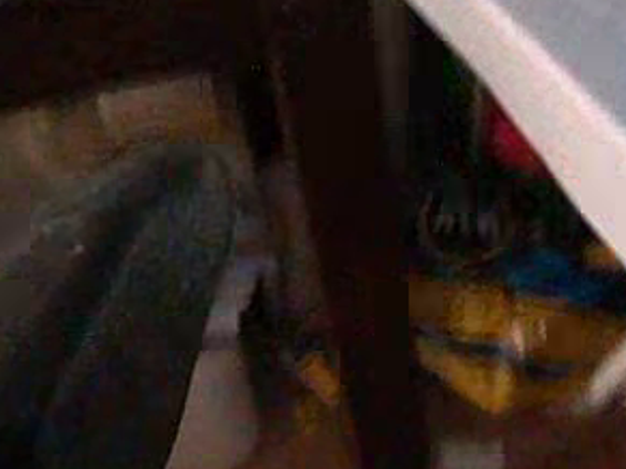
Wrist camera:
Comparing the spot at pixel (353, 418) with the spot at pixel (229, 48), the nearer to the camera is the spot at pixel (229, 48).
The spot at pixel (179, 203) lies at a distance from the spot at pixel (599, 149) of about 179 mm.
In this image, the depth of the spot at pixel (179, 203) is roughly 91 mm.
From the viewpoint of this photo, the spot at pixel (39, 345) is 68 mm away.
